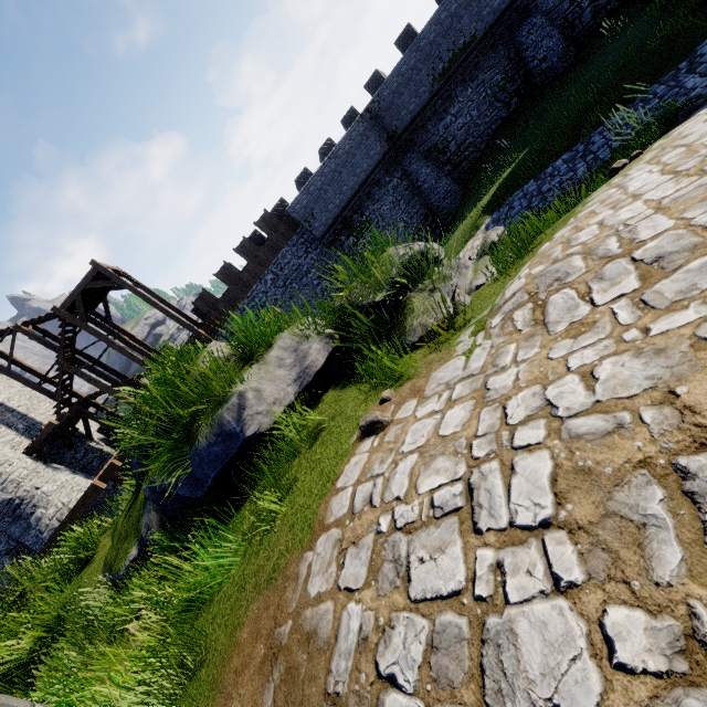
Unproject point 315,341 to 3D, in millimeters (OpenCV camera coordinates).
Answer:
(-548, -167, 5086)

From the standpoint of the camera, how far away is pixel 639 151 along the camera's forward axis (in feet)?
17.8

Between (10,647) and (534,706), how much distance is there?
984 centimetres

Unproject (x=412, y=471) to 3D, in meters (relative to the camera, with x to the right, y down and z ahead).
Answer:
(0.38, 0.76, 2.29)

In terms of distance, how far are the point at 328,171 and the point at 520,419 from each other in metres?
23.0

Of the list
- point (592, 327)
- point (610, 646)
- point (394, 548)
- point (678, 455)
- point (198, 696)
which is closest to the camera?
point (610, 646)

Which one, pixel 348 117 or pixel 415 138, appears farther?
pixel 348 117

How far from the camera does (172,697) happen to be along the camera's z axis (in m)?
2.65

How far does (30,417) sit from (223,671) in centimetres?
2611

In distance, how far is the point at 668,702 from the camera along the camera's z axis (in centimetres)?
92

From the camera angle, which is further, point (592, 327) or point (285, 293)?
point (285, 293)

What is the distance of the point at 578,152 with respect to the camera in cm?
1148

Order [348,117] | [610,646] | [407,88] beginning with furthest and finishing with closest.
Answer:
1. [348,117]
2. [407,88]
3. [610,646]

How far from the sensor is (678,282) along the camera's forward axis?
1.93 m

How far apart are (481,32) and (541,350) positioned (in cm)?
2404

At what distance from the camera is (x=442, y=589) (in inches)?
63.3

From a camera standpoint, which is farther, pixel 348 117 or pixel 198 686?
pixel 348 117

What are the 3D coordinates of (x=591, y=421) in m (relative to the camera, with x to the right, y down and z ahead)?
(1.07, 0.30, 1.58)

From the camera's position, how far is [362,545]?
7.18ft

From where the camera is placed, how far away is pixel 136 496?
6.33 meters

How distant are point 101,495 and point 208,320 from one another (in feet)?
34.4

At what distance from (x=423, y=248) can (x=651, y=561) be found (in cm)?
466

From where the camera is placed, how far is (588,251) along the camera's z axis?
2.81m
